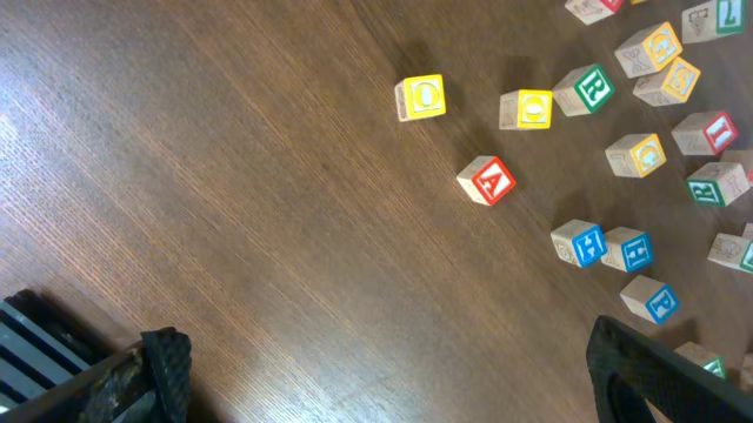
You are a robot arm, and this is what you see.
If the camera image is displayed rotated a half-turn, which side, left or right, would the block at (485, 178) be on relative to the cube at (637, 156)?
right
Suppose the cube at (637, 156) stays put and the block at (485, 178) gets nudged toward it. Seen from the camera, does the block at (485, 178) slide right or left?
right
